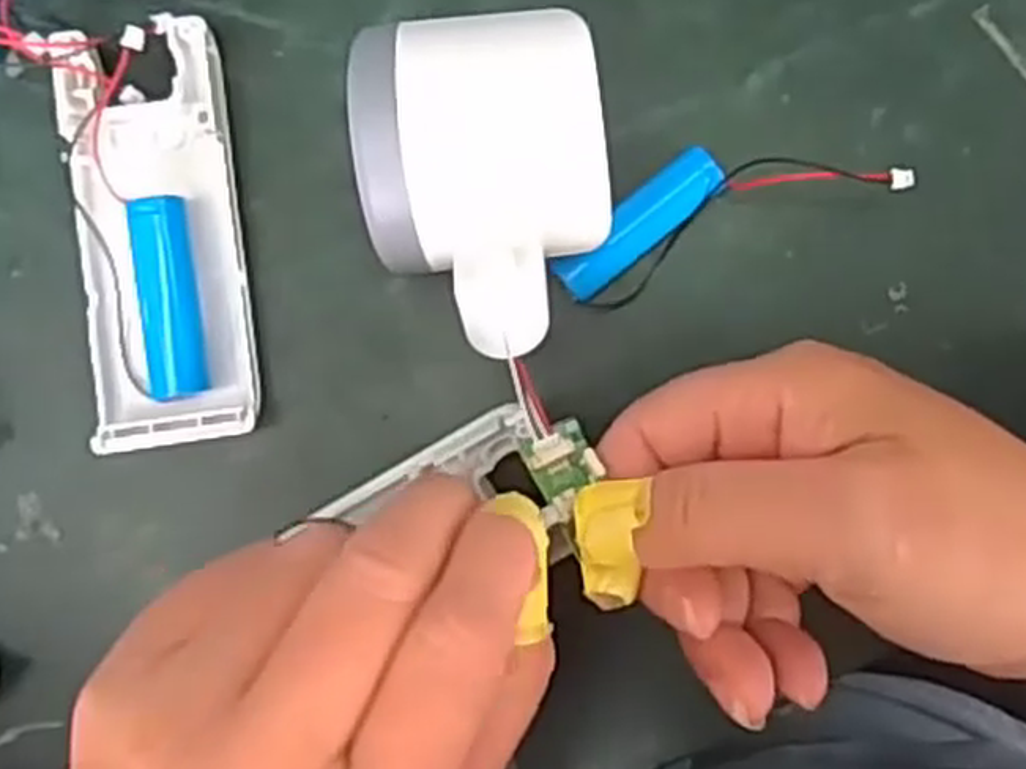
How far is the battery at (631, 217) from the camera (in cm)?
29.2
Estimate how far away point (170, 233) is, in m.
0.28
